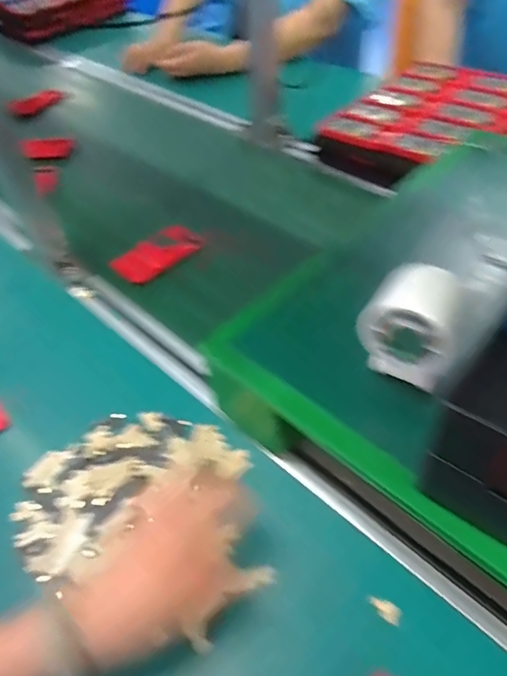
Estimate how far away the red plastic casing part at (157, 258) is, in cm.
73.3
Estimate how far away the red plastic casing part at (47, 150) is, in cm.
101.2
